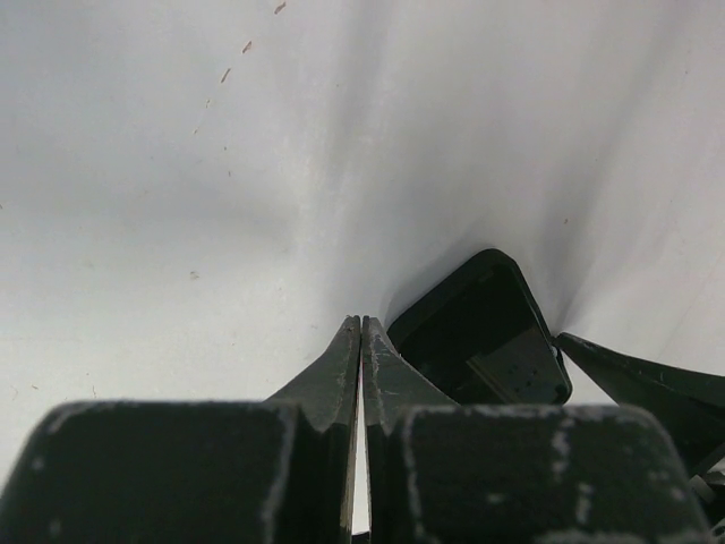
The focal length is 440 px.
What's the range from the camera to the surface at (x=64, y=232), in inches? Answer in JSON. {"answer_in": 5.6}
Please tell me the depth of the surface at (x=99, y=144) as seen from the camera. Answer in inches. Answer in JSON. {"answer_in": 5.3}
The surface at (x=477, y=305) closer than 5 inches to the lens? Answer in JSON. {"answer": false}
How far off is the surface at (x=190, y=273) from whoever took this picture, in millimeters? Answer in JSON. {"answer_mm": 166}
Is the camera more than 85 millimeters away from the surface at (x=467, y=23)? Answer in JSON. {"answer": true}
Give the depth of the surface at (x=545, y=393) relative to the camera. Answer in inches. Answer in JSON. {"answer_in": 10.8}
